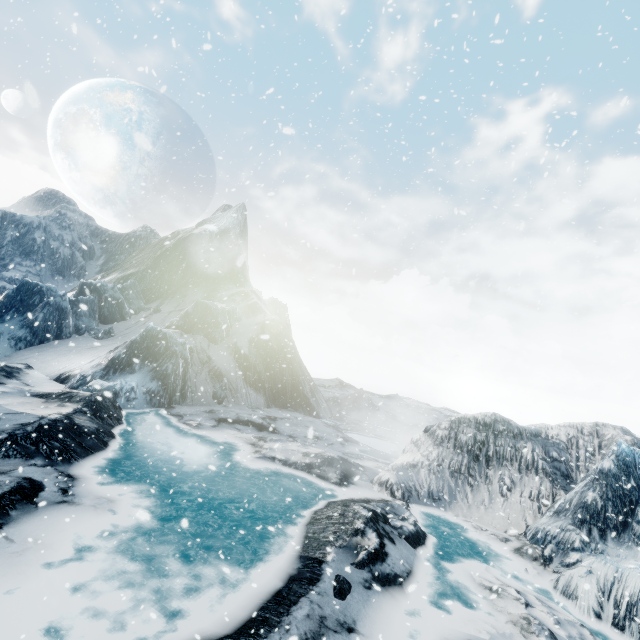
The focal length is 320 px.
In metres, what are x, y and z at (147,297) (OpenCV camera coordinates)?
(-24.22, -3.16, 44.94)

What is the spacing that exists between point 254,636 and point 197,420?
698 inches

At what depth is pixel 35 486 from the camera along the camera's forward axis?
377 inches

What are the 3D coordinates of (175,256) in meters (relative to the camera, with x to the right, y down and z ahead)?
(-22.86, -10.05, 50.62)

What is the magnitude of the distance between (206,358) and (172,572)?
2587 cm

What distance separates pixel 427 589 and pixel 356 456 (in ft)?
42.1

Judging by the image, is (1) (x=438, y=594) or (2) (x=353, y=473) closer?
(1) (x=438, y=594)

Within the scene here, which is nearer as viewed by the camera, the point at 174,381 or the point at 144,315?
the point at 174,381

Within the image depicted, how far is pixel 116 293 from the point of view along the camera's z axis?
132 feet

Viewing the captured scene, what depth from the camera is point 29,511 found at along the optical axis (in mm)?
8594

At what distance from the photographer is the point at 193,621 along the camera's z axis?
6656 mm

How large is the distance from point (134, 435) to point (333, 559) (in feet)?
44.3

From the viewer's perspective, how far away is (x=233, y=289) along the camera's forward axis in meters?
48.2

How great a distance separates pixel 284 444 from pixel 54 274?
6971 cm

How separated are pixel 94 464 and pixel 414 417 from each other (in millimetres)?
47755

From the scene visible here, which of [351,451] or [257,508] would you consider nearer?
[257,508]

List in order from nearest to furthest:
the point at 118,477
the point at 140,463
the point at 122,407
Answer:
the point at 118,477
the point at 140,463
the point at 122,407

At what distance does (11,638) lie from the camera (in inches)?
217

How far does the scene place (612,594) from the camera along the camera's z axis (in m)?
9.92

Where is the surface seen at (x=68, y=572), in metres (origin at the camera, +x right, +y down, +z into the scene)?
(-5.66, 5.68, 7.20)

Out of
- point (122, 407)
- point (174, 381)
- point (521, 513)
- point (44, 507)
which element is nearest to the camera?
point (44, 507)

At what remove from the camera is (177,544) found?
9.15m

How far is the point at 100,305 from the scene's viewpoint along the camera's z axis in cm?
3847
